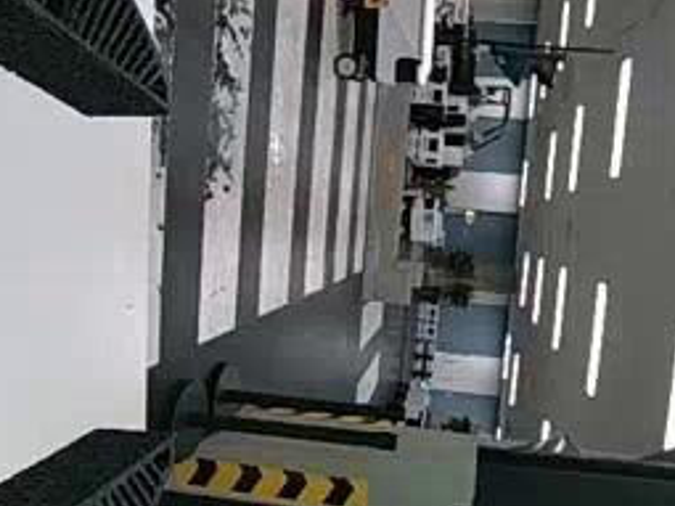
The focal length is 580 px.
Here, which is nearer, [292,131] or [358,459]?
[358,459]

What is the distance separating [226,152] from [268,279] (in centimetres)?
92.3

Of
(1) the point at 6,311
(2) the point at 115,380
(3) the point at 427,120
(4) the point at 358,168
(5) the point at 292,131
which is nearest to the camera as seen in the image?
(1) the point at 6,311

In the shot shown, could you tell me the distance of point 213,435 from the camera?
2686mm

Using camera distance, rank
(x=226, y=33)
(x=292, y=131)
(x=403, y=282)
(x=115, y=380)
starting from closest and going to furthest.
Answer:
(x=115, y=380)
(x=226, y=33)
(x=292, y=131)
(x=403, y=282)

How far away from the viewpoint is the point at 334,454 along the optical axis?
2591 mm

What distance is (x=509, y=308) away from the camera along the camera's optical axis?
13.389 meters

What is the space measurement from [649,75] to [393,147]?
313.4 centimetres

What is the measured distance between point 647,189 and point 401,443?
140.52 inches

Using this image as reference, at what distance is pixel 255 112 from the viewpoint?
294.4 centimetres

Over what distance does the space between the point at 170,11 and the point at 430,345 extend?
484.07 inches

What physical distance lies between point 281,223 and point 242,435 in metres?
1.316

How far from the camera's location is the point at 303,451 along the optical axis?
2587mm

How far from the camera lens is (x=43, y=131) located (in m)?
0.455

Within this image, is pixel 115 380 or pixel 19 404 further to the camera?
pixel 115 380

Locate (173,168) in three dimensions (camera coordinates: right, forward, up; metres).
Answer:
(-0.601, 2.197, 0.312)

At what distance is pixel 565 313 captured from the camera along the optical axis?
7.854 meters

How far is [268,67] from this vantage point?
10.033 ft

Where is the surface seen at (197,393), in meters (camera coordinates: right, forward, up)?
(-0.579, 2.437, -0.587)

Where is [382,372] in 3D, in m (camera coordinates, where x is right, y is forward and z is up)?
(0.744, 9.292, -1.944)

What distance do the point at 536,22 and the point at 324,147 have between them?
31.307ft

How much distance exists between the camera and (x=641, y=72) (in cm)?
539.0
